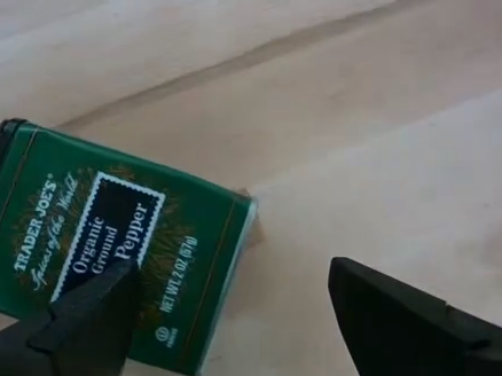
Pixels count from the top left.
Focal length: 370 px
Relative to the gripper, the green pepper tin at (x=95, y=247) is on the left.
